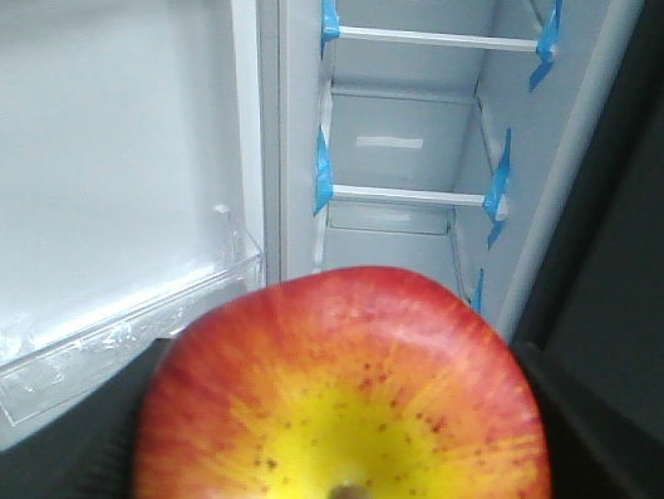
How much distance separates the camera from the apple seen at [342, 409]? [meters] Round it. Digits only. 0.09
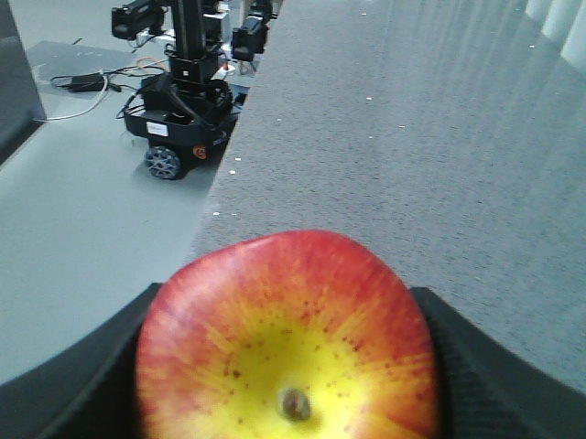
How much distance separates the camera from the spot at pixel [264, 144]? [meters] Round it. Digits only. 0.69
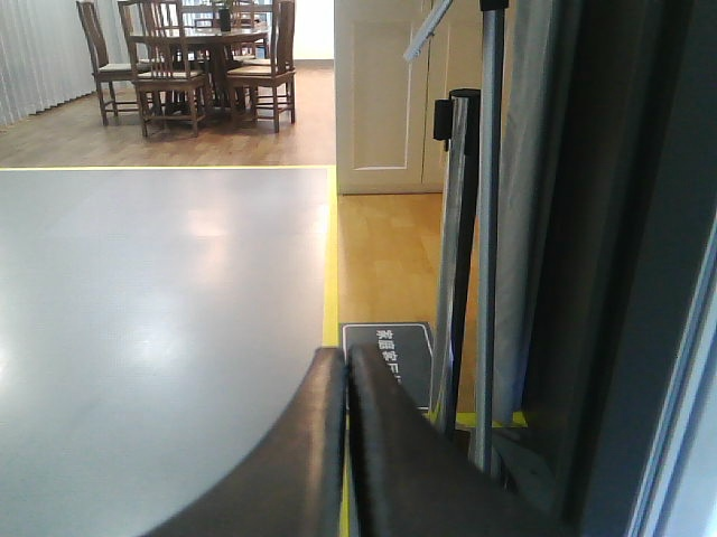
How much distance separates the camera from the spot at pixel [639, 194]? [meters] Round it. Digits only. 0.35
